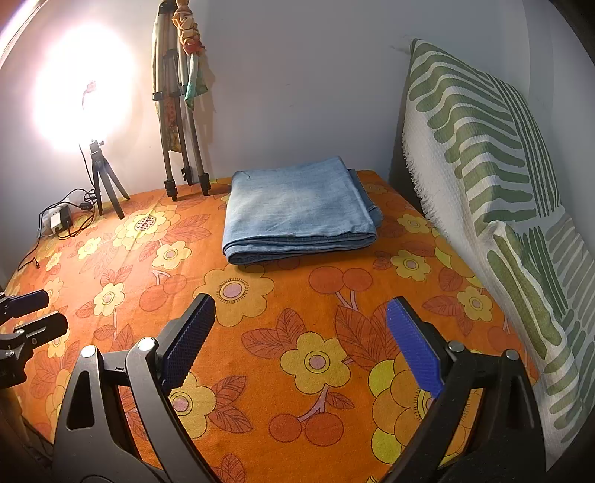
A straight line from the flowered bedspread at pixel column 316, row 316 to the surface at column 302, row 342 would be 1.5 inches long.
The estimated depth of the surface at column 315, row 315 from the camera is 10.4 inches.
Judging by eye, the flowered bedspread at pixel column 316, row 316 is 10.4 inches from the camera.
The surface at column 453, row 364 is at a depth of 2.3 inches.
